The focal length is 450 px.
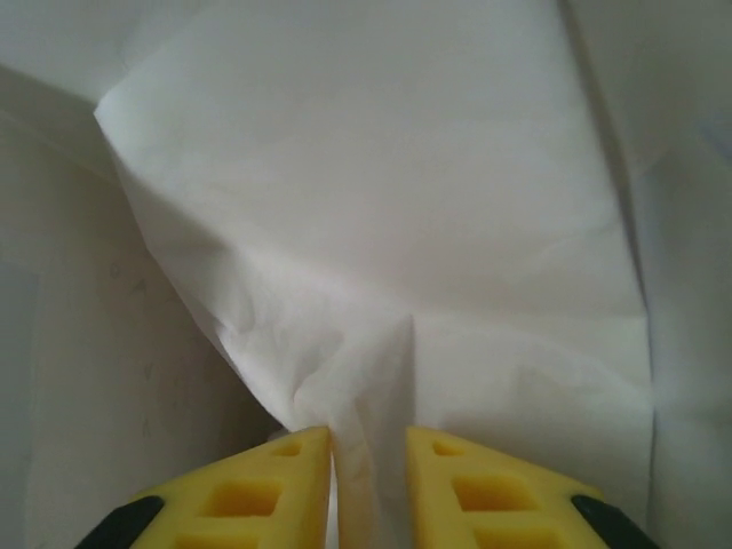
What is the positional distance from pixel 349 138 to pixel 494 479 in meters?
0.065

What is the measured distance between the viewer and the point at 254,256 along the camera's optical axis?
4.10 inches

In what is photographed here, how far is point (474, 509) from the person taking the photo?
0.072 m

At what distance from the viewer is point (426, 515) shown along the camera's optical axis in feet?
0.203

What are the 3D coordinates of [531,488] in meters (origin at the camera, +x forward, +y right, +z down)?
(0.066, 0.025, 0.031)

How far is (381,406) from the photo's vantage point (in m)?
0.102

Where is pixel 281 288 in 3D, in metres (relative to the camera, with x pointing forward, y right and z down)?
(0.106, -0.020, 0.002)

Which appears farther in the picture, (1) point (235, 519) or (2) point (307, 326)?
(2) point (307, 326)

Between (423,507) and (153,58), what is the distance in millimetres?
92

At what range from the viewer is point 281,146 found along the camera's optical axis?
0.294 ft

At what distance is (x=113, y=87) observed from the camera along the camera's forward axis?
89 mm

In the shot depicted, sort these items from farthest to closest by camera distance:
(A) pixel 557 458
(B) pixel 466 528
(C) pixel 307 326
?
(C) pixel 307 326 > (A) pixel 557 458 > (B) pixel 466 528

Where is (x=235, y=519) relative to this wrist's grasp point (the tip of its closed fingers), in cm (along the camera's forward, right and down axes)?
(-3.4, -1.8, -0.3)

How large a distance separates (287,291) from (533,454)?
0.206 feet

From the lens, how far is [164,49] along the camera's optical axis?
0.084 metres

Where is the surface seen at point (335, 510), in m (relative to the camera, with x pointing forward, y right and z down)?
(0.096, -0.007, 0.050)

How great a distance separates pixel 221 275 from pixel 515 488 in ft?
0.253

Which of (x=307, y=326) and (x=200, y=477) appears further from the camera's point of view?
(x=307, y=326)

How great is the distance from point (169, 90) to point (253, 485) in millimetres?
75

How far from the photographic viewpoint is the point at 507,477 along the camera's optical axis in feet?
0.230

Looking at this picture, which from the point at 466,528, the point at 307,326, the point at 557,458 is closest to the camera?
the point at 466,528

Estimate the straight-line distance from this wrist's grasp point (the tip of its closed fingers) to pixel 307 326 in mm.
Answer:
31

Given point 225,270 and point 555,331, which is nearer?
point 555,331

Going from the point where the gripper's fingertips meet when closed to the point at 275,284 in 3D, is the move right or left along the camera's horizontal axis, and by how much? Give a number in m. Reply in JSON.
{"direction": "left", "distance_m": 0.022}

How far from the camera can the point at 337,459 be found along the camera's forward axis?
0.096m

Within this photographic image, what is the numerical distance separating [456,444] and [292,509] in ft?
0.107
